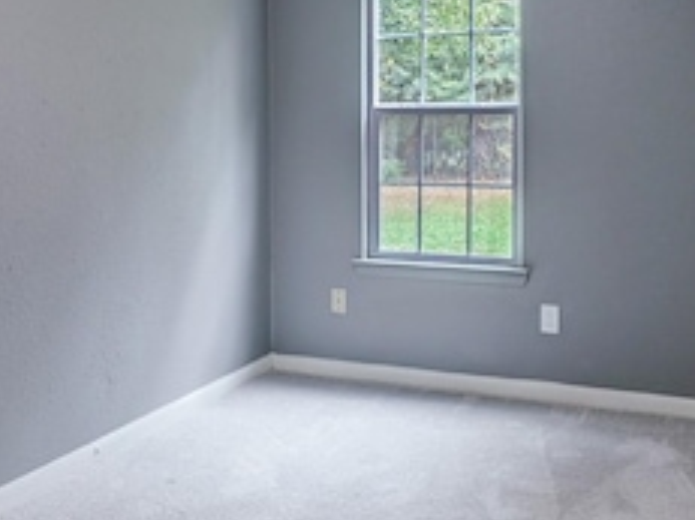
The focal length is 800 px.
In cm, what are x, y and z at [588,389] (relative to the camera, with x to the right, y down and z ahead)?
(111, 56, 373)

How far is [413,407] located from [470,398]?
301mm

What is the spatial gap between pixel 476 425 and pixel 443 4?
1999 mm

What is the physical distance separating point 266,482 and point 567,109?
2.05 m

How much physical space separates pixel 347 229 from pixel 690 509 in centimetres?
207

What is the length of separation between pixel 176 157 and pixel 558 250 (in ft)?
5.87

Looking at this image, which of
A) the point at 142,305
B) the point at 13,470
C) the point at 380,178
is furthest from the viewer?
the point at 380,178

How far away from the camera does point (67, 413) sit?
10.2ft

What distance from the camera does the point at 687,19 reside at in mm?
3327

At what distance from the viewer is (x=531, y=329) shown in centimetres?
382

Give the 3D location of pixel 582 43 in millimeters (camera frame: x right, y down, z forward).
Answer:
(1082, -1004, 3527)

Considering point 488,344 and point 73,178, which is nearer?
point 73,178

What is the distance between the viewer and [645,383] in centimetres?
363

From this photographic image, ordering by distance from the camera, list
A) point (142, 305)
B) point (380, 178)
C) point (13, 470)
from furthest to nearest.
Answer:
point (380, 178), point (142, 305), point (13, 470)

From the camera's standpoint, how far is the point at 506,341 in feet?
12.7

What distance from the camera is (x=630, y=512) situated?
2.68 metres

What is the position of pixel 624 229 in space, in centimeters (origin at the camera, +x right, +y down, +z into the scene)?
(126, -15, 358)

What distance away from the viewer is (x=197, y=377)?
12.5 ft

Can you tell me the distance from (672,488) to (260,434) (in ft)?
5.24

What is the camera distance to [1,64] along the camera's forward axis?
2672 millimetres

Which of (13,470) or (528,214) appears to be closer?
(13,470)

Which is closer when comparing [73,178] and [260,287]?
[73,178]

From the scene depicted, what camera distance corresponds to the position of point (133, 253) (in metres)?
3.36
